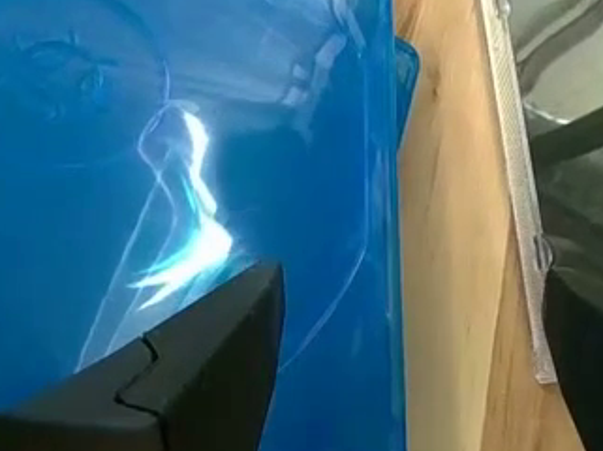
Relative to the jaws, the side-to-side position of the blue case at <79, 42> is 7.2 centimetres to the left.
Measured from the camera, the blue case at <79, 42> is 12.9 centimetres away.
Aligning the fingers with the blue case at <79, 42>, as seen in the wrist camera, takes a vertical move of 4.1 centimetres up.
